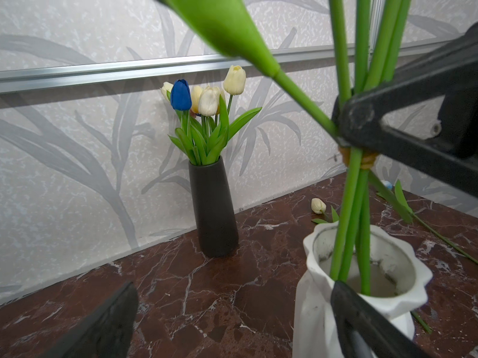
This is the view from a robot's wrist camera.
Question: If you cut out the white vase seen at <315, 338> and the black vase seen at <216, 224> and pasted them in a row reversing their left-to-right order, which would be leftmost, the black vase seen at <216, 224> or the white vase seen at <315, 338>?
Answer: the white vase

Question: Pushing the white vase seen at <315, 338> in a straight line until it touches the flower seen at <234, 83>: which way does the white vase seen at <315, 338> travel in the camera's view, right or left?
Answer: left

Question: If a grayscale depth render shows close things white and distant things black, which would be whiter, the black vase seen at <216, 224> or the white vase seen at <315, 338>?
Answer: the white vase

